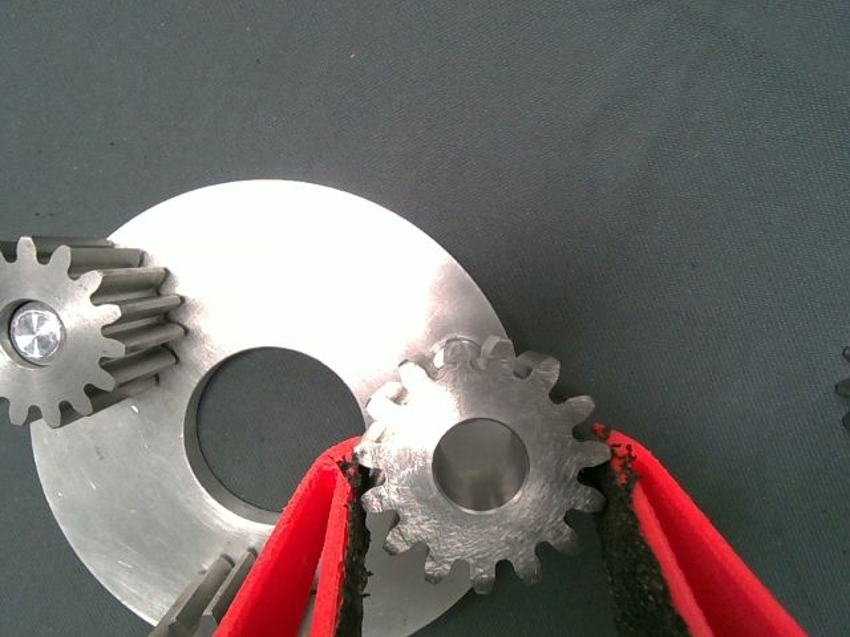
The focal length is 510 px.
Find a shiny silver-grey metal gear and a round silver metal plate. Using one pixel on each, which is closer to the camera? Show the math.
Shiny silver-grey metal gear: pixel (470, 381), depth ≈ 8.0 cm
Round silver metal plate: pixel (361, 292), depth ≈ 13.5 cm
Depths: 8.0 < 13.5
Answer: shiny silver-grey metal gear
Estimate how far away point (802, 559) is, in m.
0.15
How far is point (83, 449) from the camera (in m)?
0.14
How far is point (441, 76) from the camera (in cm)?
13.5
